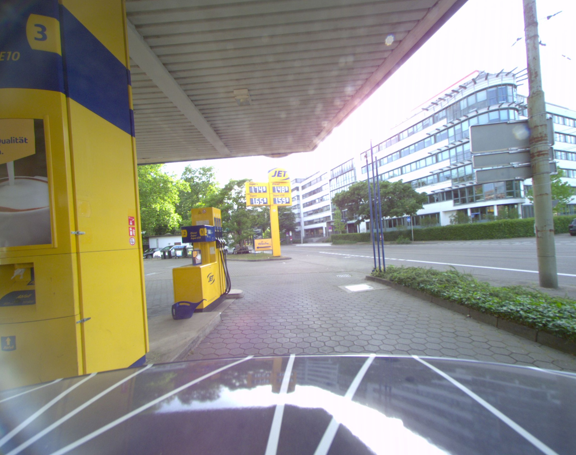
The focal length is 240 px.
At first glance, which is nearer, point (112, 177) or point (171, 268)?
point (112, 177)

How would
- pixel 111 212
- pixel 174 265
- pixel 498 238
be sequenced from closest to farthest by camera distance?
pixel 111 212 → pixel 174 265 → pixel 498 238

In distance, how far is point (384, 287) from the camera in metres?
7.09

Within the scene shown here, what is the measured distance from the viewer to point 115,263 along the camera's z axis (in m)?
2.46

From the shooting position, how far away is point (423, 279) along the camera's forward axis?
20.1 ft

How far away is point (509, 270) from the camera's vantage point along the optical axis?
30.7 ft

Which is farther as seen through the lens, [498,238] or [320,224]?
[320,224]

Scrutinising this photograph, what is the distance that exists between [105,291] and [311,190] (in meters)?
76.5

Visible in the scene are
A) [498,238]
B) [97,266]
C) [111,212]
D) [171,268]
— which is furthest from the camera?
[498,238]

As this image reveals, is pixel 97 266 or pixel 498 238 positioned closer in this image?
pixel 97 266

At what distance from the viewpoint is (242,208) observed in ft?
87.0

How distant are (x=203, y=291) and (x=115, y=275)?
8.12 ft

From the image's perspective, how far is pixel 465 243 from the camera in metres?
23.6

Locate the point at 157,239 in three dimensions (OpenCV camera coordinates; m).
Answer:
(-19.47, 1.83, 36.14)

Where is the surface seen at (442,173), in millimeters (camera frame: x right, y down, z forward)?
(23821, -8308, 36260)

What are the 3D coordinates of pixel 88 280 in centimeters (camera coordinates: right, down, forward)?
(-176, 47, 213)

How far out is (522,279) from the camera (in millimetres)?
7840

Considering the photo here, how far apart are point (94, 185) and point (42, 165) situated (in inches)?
16.9

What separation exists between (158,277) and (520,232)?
105 feet

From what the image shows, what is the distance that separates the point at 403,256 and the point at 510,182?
10985 mm

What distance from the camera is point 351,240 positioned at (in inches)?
1805

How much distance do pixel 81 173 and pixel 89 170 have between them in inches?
4.0

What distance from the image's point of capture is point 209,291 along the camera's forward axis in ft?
16.6
